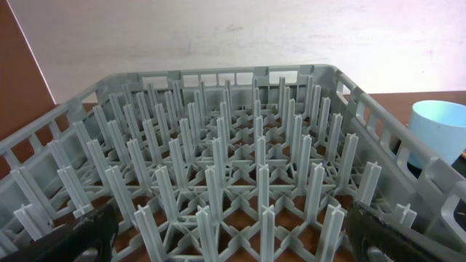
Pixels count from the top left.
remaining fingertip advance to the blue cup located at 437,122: 0.21 meters.
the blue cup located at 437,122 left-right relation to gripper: Right.
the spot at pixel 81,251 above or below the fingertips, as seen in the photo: Below.
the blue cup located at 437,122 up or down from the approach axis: Down.
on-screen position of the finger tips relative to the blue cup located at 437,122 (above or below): Below.
